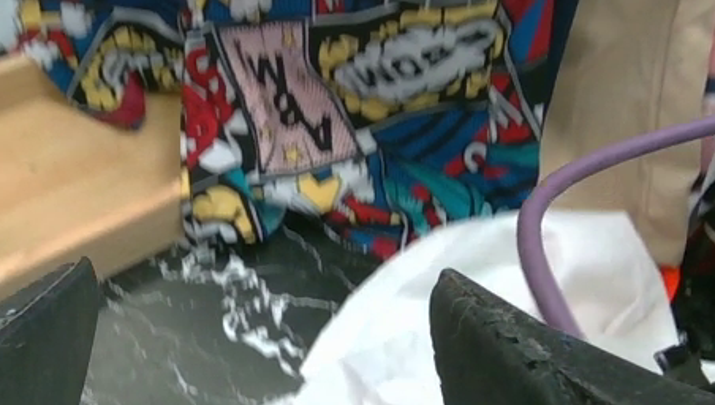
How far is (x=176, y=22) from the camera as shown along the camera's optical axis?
25.71 inches

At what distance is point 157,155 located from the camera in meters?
0.607

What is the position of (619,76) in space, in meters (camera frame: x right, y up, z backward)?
(0.204, 0.100, -0.569)

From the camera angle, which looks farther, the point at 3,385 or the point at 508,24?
the point at 508,24

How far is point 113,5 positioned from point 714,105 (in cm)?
53.8

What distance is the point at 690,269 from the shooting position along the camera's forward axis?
1.930ft

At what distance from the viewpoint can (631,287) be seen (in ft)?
1.812

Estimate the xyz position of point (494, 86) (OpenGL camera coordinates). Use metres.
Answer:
(0.100, 0.087, -0.526)

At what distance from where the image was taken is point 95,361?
47.3 cm

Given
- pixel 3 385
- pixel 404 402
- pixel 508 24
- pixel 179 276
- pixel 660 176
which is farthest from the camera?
pixel 660 176

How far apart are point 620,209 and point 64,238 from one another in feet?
1.451

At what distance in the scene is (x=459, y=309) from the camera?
128 mm

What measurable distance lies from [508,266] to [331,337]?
149 millimetres

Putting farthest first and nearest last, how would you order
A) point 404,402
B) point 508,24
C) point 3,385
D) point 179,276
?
1. point 179,276
2. point 508,24
3. point 404,402
4. point 3,385

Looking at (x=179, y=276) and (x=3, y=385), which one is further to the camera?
(x=179, y=276)

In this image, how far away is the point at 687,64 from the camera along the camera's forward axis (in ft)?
1.759

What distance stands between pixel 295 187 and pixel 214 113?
0.091 metres

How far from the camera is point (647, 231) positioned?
58.5 centimetres

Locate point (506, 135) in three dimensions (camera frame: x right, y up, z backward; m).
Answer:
(0.113, 0.052, -0.546)

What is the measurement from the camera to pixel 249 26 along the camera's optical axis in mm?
582

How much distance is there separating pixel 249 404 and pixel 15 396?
0.393 meters

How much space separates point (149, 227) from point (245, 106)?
12.9 cm

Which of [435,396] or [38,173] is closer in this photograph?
[435,396]
